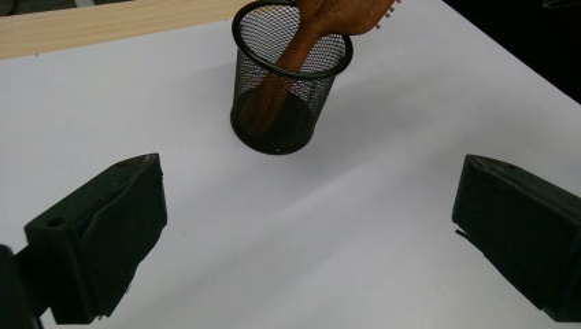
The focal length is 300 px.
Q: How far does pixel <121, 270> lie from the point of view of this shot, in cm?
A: That's 6.8 centimeters.
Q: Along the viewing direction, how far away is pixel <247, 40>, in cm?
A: 23.4 centimeters, roughly.
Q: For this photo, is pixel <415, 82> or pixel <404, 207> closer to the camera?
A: Should be pixel <404, 207>.
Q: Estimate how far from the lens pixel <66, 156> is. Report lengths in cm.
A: Roughly 23.3 centimeters from the viewpoint.
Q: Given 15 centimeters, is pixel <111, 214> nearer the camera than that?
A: yes
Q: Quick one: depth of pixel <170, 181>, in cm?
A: Close to 24.0 centimeters.
